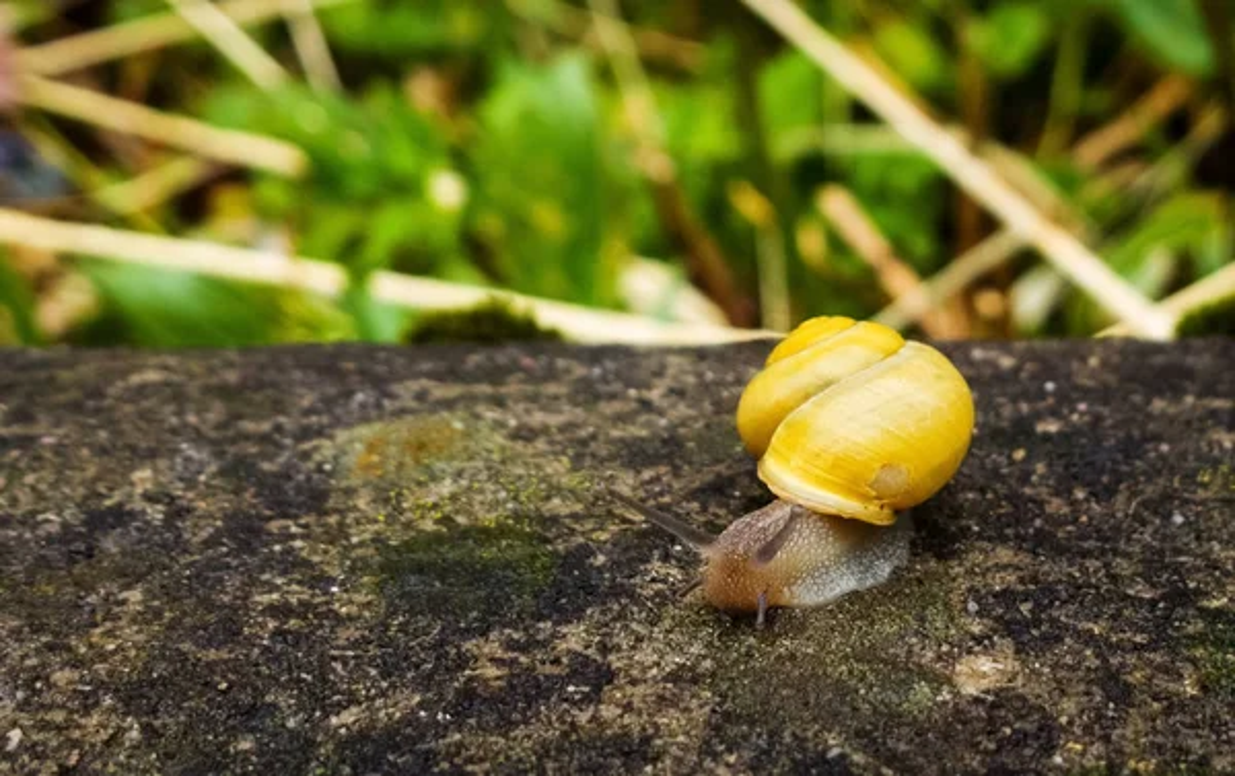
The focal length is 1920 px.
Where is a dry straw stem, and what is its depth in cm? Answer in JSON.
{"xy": [163, 126], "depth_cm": 29.0}
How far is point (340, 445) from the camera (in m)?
0.184
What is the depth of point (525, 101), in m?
0.255
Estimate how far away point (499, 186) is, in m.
0.253
